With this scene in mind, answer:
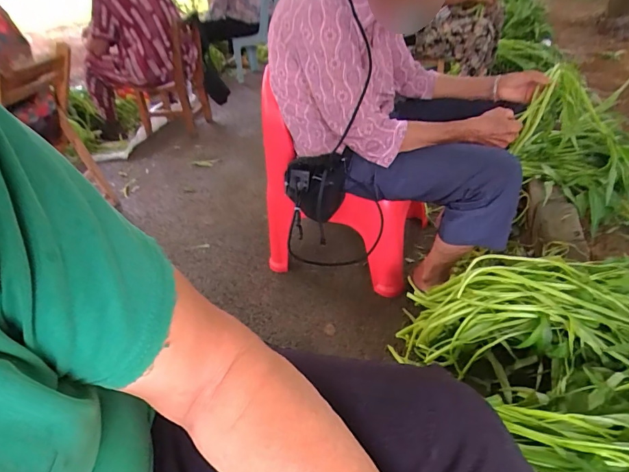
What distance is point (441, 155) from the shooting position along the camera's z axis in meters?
0.811

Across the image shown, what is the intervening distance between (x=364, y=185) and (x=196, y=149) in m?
1.485

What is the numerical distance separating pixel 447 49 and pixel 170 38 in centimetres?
142.8

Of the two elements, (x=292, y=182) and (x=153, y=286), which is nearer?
(x=153, y=286)

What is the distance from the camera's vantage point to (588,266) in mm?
779

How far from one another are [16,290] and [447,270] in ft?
3.058

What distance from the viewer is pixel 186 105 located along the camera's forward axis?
7.722 feet

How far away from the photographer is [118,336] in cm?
23.2

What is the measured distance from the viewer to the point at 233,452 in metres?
0.270

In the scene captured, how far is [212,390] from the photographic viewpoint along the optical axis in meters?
0.281

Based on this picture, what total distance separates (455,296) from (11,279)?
77.8cm

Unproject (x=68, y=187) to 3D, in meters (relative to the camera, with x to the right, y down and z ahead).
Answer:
(-0.130, -0.026, 0.216)

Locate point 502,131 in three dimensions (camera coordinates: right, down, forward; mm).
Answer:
(397, -221, 850)

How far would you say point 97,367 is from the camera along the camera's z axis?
234mm

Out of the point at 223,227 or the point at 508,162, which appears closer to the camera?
the point at 508,162

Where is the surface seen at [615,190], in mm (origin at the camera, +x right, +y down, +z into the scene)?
(838, -126, 1117)

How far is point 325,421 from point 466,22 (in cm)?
240.2

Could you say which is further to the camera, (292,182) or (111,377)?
(292,182)

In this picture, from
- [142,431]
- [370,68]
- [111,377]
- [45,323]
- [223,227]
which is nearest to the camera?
[45,323]

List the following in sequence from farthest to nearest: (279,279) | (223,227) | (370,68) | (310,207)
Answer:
(223,227)
(279,279)
(310,207)
(370,68)

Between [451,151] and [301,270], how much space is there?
24.77 inches

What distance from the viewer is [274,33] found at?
90.8cm

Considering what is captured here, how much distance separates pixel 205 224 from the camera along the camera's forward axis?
5.051 ft
